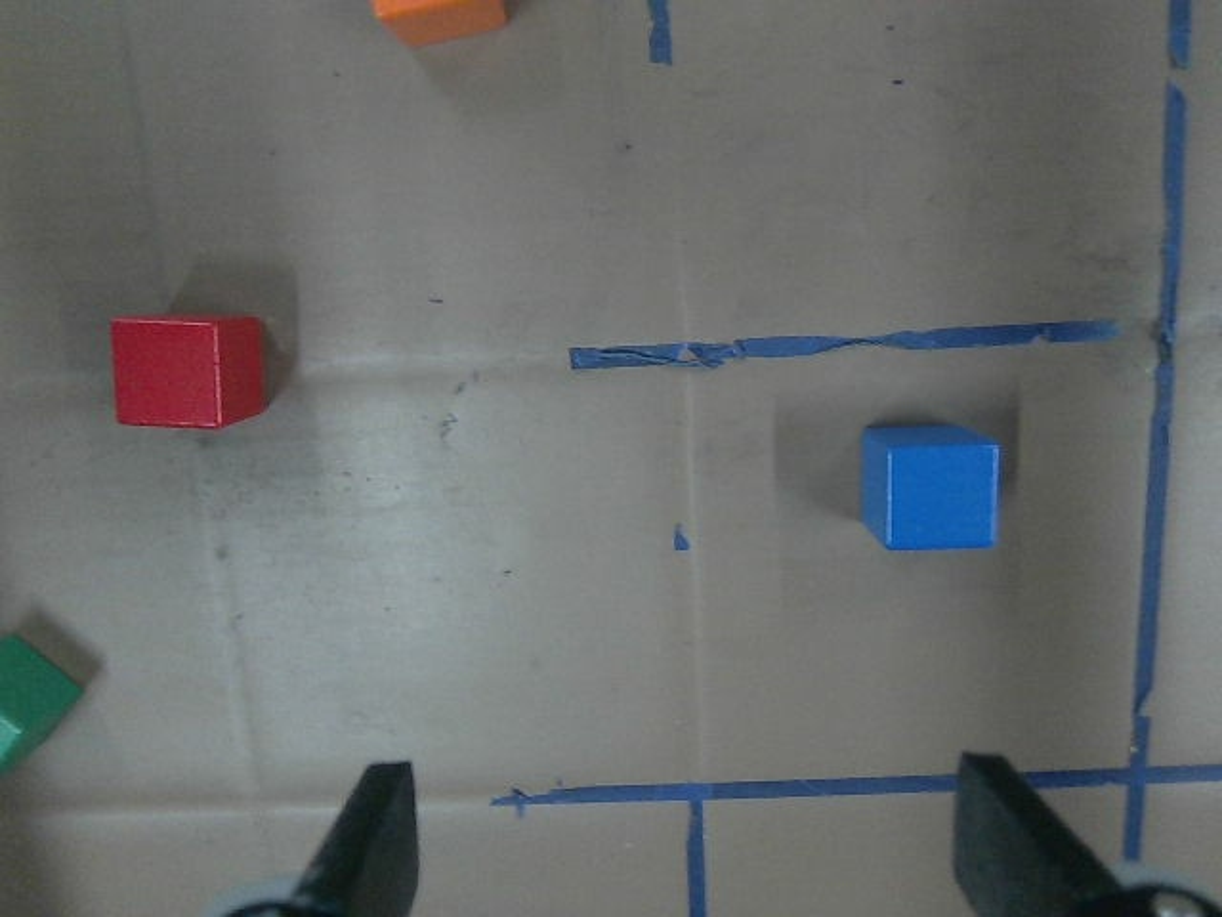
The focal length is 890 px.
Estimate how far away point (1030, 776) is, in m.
0.478
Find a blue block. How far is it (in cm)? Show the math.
Pixel: (930, 478)
Edge pixels: (862, 488), (997, 488)
Size in the image = 997 - 862 = 135 px
Actual size ≈ 6.2 cm
Depth = focal length * actual size / size in the image = 890 * 6.2 / 135 = 40.9 cm
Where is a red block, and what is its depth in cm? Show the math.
Pixel: (188, 371)
Edge pixels: (188, 316), (188, 426)
Size in the image = 426 - 316 = 110 px
Actual size ≈ 5.0 cm
Depth = focal length * actual size / size in the image = 890 * 5.0 / 110 = 40.5 cm
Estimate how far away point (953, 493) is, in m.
0.396
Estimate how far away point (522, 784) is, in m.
0.489
